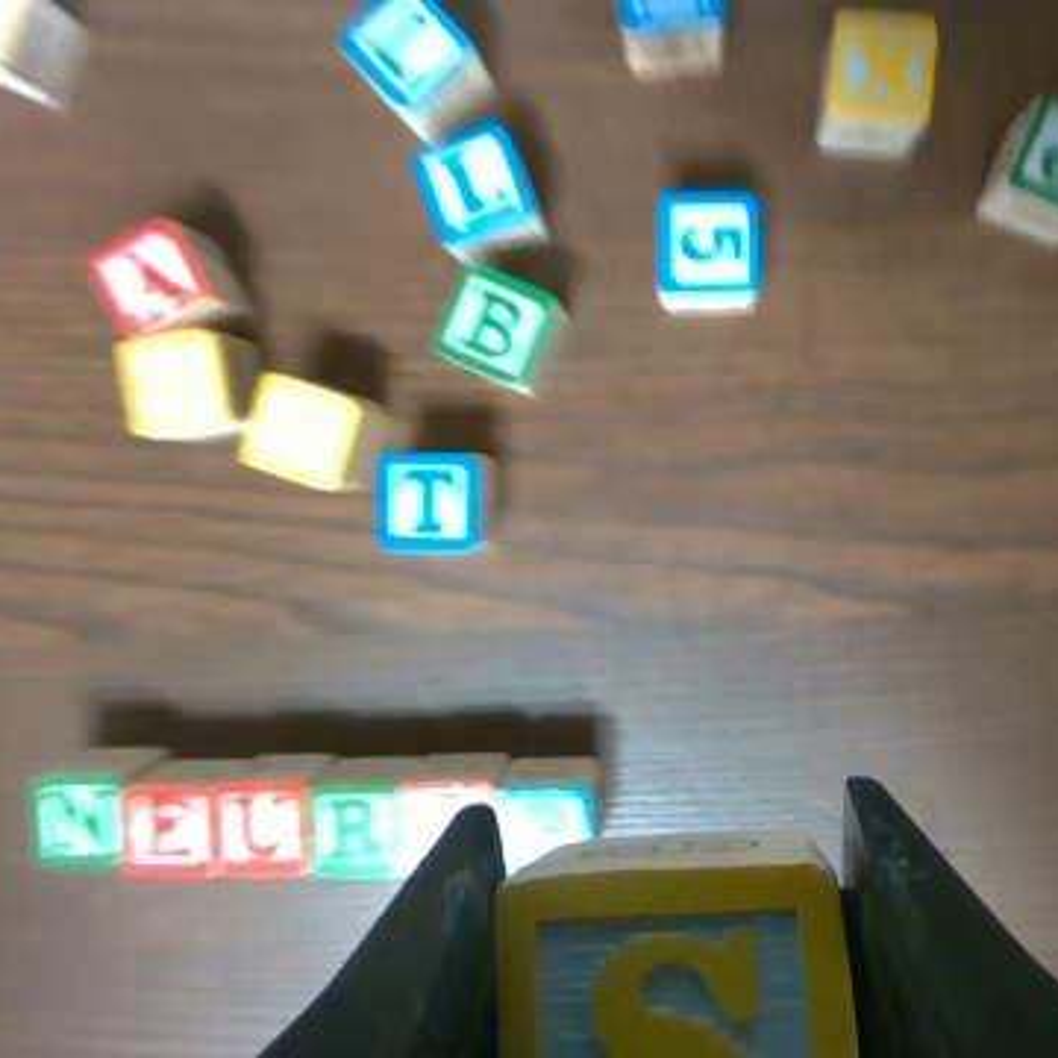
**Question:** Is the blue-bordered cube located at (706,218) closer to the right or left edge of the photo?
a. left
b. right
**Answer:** b. right

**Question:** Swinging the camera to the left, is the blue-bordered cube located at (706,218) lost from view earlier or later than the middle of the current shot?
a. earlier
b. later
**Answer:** a. earlier

